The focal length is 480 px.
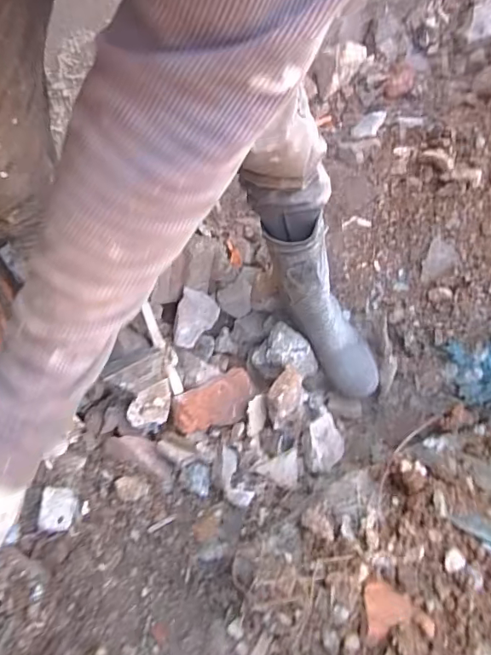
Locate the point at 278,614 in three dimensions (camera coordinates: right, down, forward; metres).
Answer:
(0.041, 0.358, 0.601)

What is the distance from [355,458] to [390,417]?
0.334ft

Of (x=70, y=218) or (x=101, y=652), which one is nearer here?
(x=70, y=218)

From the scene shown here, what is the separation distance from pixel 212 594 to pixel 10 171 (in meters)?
0.616

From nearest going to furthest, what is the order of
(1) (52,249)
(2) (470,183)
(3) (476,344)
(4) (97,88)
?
(4) (97,88)
(1) (52,249)
(3) (476,344)
(2) (470,183)

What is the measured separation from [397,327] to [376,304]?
0.068 meters

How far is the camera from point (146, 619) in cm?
66.7

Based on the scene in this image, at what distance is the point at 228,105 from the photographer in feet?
0.820

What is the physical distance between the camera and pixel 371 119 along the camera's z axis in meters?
1.109

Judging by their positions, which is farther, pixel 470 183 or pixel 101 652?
pixel 470 183

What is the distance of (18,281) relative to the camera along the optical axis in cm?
113.1

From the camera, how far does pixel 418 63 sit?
4.001ft

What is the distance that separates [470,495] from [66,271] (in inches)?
24.85

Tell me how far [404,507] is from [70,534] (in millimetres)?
516

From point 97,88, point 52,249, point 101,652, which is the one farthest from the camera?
point 101,652

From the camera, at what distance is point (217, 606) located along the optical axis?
0.657 metres

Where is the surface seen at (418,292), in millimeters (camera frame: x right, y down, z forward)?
(335, -69, 934)

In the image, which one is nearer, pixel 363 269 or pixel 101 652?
pixel 101 652

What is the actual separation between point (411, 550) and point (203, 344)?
529 mm

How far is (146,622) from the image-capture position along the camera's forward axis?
0.664m

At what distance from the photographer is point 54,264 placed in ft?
0.963

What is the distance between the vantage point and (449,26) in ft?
4.085

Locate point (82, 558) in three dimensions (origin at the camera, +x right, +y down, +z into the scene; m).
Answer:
(-0.252, 0.356, 0.743)
